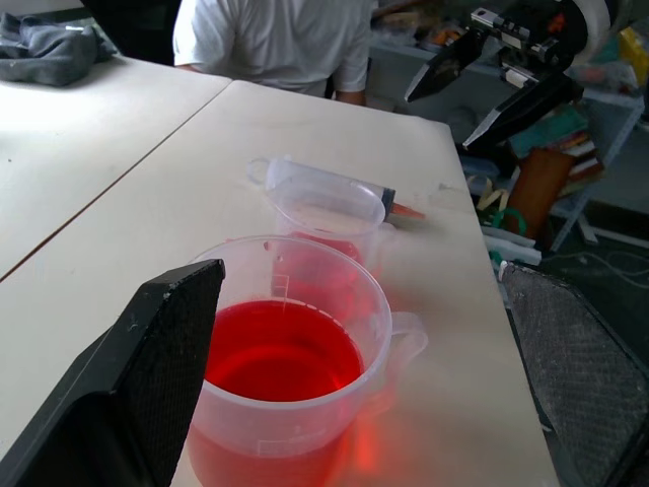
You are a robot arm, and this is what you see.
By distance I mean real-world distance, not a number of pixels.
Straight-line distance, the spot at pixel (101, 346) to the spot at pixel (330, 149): 0.494 m.
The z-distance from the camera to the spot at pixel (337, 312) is 0.210 m.
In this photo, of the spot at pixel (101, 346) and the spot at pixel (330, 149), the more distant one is the spot at pixel (330, 149).
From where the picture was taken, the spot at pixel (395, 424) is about 0.244 m away.
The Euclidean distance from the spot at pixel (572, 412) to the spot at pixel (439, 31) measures 1.572 m.
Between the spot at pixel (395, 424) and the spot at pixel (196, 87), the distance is 0.586 m.
